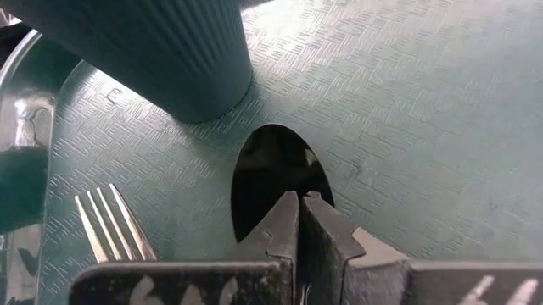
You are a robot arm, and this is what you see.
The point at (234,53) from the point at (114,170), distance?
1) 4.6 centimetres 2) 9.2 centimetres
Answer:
2
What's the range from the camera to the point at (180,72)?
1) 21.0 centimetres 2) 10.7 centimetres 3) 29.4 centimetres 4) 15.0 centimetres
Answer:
2
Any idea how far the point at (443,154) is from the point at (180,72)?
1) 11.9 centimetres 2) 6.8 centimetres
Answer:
1
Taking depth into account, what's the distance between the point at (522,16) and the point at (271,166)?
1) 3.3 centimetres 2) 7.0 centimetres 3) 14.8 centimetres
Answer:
3
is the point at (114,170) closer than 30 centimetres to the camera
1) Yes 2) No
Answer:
1
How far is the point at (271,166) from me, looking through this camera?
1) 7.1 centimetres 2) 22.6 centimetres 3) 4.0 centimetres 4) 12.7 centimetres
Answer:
4
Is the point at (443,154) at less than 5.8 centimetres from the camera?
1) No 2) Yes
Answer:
1
